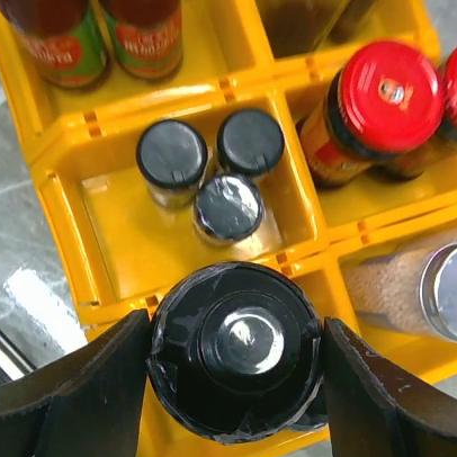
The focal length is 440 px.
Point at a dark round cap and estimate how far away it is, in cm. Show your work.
Position in the image: (251, 140)
Endpoints: (251, 109), (251, 177)
Apparent size = 177 - 109 = 68 px
Actual size: about 4.0 cm
Depth = focal length * actual size / apparent size = 440 * 4.0 / 68 = 25.9 cm
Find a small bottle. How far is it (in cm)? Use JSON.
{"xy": [448, 292], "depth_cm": 24.1}
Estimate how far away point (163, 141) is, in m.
0.252
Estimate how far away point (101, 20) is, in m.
0.328
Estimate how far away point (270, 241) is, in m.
0.365
